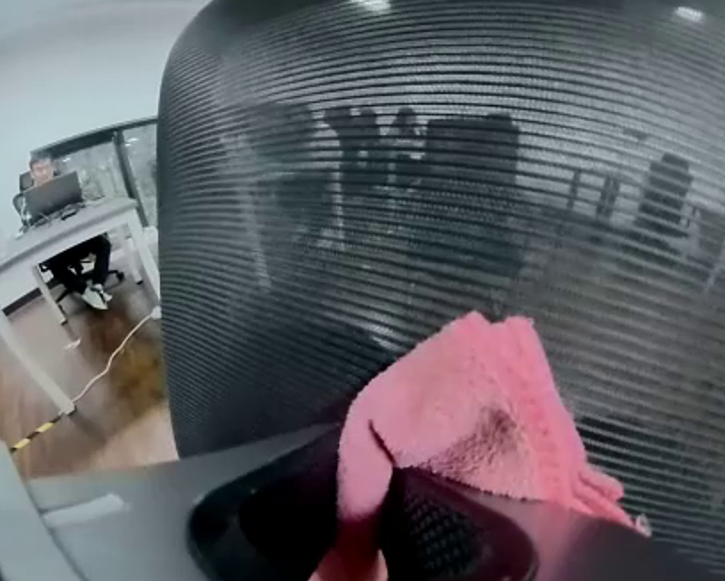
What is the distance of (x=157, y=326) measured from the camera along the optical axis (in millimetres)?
1371

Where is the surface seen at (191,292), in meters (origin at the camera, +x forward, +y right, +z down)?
(0.155, -0.109, 0.001)

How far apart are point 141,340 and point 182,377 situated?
157.8 centimetres

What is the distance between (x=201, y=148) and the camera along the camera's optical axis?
13.9 cm

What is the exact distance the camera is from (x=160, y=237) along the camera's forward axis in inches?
6.64

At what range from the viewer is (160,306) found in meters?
0.177

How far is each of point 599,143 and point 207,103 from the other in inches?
7.76

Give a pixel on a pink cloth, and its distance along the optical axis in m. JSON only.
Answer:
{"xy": [471, 405], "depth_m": 0.080}

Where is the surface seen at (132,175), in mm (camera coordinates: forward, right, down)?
(2296, -2520, -1279)

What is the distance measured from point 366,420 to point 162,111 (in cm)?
25.0

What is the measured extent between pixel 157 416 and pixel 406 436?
1.276m

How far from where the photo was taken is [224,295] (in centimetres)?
13.9

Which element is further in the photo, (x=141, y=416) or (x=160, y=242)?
(x=141, y=416)

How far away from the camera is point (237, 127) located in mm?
125

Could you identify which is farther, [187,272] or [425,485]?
[187,272]

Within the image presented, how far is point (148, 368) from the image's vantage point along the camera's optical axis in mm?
1098

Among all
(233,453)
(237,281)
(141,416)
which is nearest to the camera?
(233,453)

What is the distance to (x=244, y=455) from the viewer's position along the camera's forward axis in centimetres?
6.4
